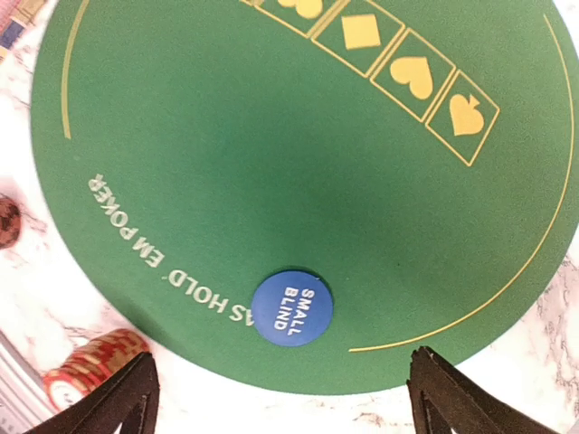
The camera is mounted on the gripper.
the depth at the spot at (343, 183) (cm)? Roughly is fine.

18cm or so.

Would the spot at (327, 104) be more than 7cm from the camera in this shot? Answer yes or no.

Yes.

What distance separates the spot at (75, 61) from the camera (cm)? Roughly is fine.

Estimated at 17cm.

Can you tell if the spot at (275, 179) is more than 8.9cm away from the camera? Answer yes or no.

Yes.

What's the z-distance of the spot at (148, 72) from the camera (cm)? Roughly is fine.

Somewhere near 18cm.

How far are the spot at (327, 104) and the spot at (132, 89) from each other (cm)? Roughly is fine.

I get 13cm.

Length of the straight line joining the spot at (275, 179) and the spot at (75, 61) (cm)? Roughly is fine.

I get 17cm.

